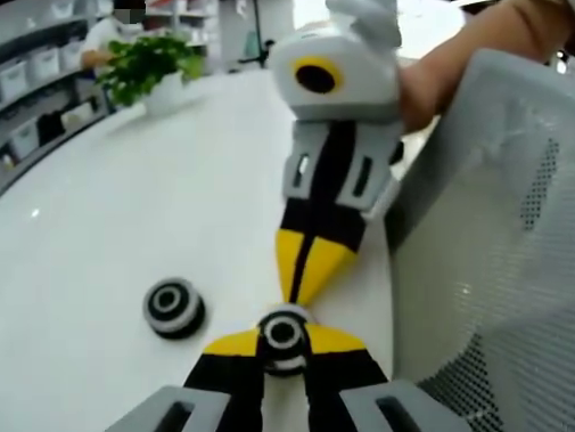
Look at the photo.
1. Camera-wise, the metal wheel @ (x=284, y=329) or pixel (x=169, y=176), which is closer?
metal wheel @ (x=284, y=329)
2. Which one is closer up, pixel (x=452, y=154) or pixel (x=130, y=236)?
pixel (x=452, y=154)
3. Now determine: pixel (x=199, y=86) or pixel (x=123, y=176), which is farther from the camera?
pixel (x=199, y=86)
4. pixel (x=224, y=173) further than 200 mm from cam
Yes.
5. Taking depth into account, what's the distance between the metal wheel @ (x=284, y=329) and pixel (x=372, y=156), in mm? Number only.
112
